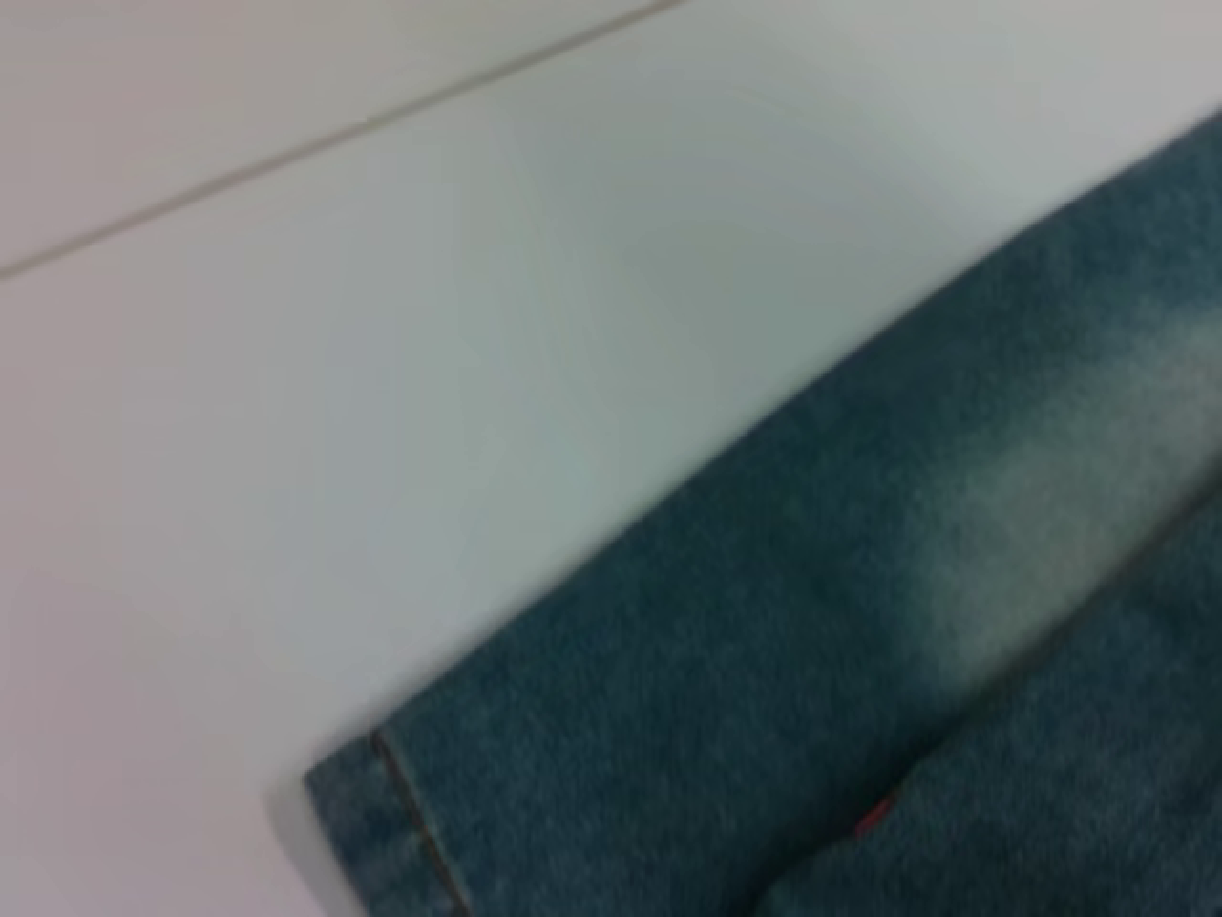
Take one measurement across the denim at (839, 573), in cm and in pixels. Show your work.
Physical size ≈ 7.6 cm
Edges: (738, 443), (958, 727)
Apparent size = √((958 - 738)² + (727 - 443)²) = 359 px
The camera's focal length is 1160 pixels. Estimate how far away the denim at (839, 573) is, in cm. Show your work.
Distance from the camera = focal length · physical size / apparent size = 1160 · 7.6 / 359 = 24.6 cm
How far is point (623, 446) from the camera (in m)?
0.264
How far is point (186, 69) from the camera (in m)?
0.309
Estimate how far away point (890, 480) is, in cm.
26.4
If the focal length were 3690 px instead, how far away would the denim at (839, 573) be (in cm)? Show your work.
Distance from the camera = focal length · physical size / apparent size = 3690 · 7.6 / 359 = 78.1 cm
